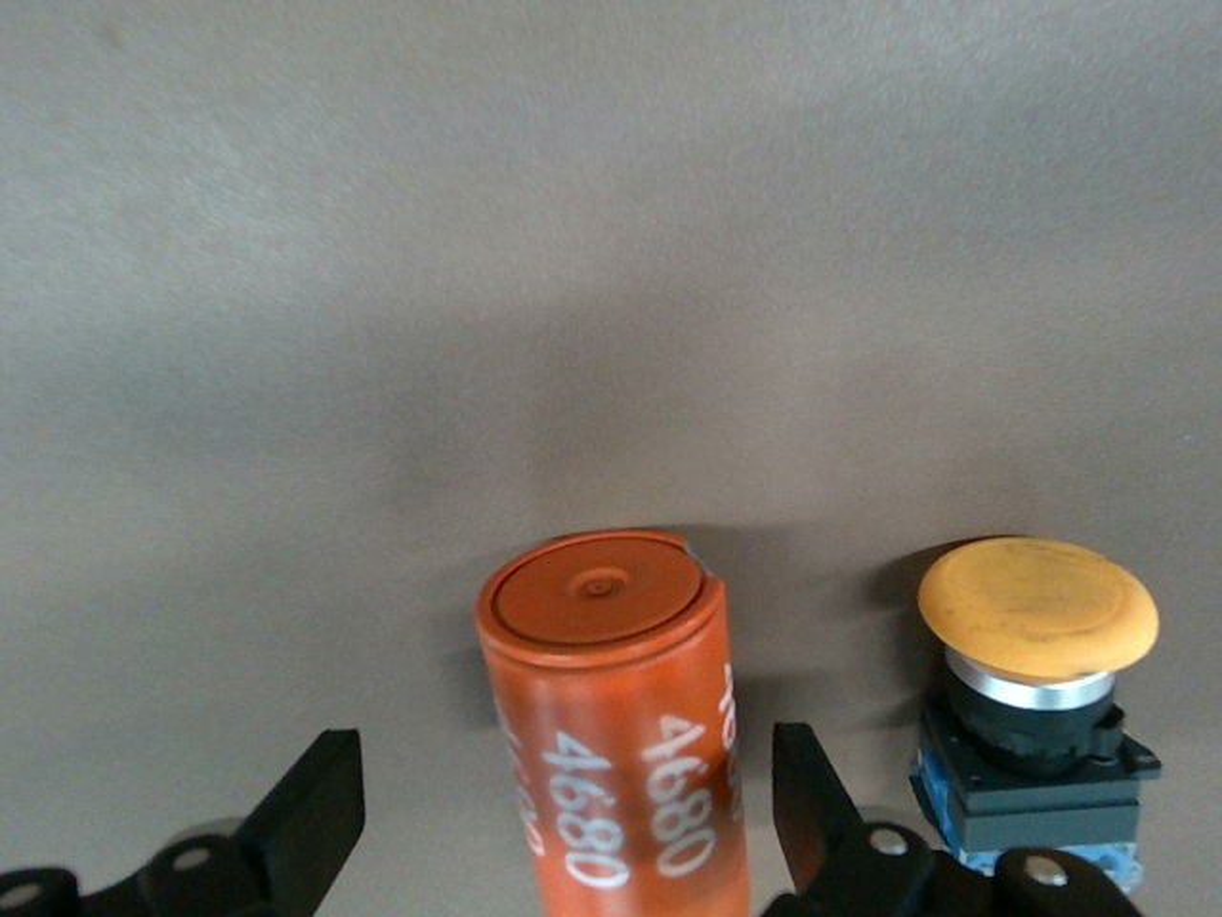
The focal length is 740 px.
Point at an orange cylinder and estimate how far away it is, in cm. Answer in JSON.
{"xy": [604, 635], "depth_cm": 12.4}
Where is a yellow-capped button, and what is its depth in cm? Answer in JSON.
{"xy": [1041, 610], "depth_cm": 13.2}
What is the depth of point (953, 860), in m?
0.110
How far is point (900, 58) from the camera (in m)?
0.121
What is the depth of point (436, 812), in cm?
18.3
